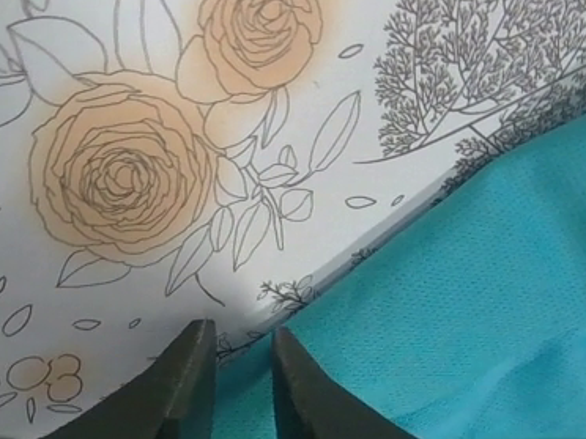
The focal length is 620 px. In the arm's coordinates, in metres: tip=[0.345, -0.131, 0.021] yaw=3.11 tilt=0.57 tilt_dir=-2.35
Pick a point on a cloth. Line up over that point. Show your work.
Cloth: pixel (574, 299)
Going straight down, the gripper lands at: (228, 322)
Offset right in the image ~ 0.088 m
Offset up in the image ~ 0.001 m
Image right, in the arm's axes = (cos(yaw), sin(yaw)) = (cos(3.11), sin(3.11)) = (-1.000, 0.032)
Image up, in the arm's axes = (-sin(yaw), cos(yaw)) = (-0.032, -1.000)
Move = offset right * image right + offset up * image up = 0.088 * (-1.000, 0.032) + 0.001 * (-0.032, -1.000) = (-0.088, 0.002) m
Target = tip + move = (0.345, -0.131) + (-0.088, 0.002) = (0.257, -0.129) m
Distance to move = sqrt((-0.088)**2 + 0.002**2) = 0.088 m
Already lined up (within 0.02 m)? 0.088 >= 0.02, so no
